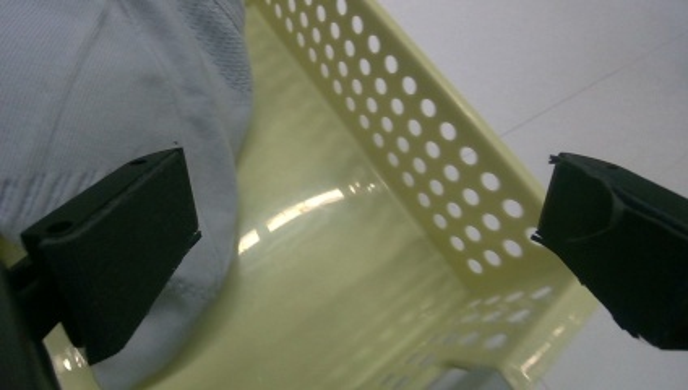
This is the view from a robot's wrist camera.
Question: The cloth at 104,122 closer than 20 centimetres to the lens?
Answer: Yes.

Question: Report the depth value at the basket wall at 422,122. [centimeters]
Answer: 17.5 centimetres.

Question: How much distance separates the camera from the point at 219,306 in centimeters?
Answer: 17.3 centimetres.

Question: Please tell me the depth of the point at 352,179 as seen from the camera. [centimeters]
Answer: 21.9 centimetres.

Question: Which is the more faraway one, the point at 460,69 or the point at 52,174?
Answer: The point at 460,69.

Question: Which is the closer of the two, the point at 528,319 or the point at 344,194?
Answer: The point at 528,319.

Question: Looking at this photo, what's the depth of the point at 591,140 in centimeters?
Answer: 27.8 centimetres.

